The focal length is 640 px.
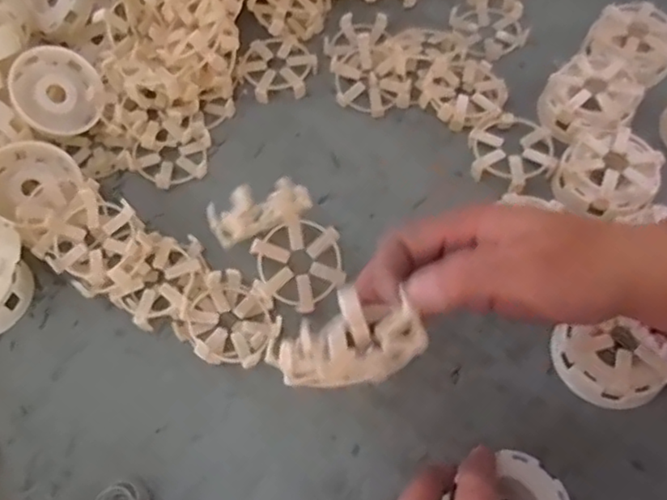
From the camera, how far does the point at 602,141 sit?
1.489ft

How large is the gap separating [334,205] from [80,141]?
0.689 feet

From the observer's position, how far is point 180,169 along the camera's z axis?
0.488 m

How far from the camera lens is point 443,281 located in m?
0.306

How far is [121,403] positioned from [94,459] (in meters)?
0.037

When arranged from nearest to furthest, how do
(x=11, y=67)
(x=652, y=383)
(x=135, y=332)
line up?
(x=652, y=383)
(x=135, y=332)
(x=11, y=67)

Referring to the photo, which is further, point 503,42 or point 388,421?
point 503,42

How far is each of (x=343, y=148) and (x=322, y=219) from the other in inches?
2.52

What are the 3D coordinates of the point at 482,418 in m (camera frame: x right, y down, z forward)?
(0.091, 0.103, 0.390)

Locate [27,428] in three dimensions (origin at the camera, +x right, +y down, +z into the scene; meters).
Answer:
(-0.195, 0.113, 0.393)

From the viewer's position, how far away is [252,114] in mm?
514

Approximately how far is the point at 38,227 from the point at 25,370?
96 mm

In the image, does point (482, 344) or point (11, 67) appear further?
point (11, 67)

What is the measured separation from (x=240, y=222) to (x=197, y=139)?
0.417 feet

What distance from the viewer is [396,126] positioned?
0.502 m

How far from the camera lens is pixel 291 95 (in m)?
0.518

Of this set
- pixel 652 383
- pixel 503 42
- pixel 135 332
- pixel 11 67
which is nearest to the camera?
pixel 652 383

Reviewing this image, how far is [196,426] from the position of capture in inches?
15.34

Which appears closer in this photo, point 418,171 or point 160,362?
point 160,362

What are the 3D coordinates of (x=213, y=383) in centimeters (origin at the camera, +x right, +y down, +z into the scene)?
(-7.7, 8.5, 40.0)

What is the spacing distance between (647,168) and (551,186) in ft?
0.201

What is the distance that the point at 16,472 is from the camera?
37.8 centimetres

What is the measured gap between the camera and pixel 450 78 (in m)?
0.502
